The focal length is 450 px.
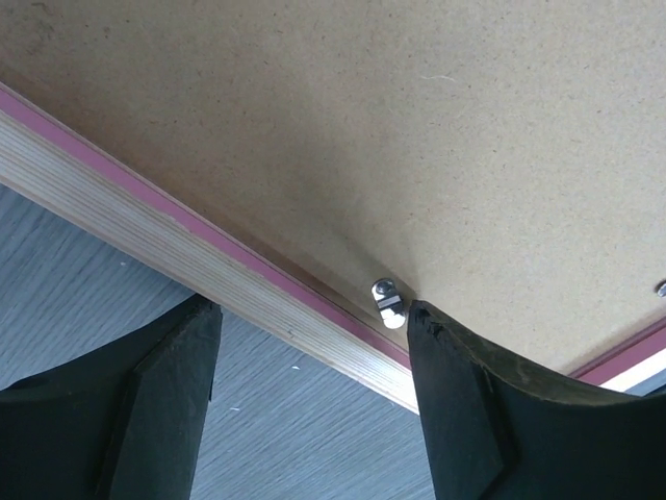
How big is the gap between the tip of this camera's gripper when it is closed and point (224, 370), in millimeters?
51

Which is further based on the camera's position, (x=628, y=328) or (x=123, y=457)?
(x=628, y=328)

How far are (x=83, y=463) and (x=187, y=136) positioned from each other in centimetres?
7.6

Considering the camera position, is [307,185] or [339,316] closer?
[307,185]

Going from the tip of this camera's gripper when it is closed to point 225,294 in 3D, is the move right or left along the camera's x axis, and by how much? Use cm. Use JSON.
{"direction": "left", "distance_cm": 2.5}

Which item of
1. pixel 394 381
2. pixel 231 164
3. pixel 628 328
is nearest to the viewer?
pixel 231 164

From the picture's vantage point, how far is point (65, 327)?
146mm

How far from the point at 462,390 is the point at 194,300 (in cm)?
8.2

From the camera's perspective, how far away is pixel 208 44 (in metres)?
0.098

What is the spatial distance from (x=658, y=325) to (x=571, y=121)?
4.49 inches

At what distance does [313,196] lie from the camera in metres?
0.127

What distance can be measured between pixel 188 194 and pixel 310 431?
136 mm

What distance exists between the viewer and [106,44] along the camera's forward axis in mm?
95

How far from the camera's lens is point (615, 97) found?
122 millimetres

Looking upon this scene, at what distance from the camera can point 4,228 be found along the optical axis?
121 millimetres

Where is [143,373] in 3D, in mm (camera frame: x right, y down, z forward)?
(-36, 23, 84)

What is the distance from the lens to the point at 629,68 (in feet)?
0.386

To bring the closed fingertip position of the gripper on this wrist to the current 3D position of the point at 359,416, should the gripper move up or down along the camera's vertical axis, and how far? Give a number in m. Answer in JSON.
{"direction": "down", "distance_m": 0.058}

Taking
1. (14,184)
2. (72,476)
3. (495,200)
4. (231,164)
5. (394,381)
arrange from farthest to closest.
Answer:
(394,381) → (495,200) → (231,164) → (14,184) → (72,476)

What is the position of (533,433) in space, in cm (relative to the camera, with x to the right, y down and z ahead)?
(2.8, 2.6, 6.4)

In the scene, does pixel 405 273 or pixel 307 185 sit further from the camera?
pixel 405 273

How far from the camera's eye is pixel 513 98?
4.65 inches

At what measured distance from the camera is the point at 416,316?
13.5 centimetres

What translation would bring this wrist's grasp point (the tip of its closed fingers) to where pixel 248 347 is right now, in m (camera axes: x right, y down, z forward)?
(-0.025, 0.018, 0.018)

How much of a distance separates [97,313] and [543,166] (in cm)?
14.7

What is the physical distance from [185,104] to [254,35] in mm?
23

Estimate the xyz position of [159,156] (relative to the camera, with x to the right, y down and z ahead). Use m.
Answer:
(-0.044, -0.024, 0.112)
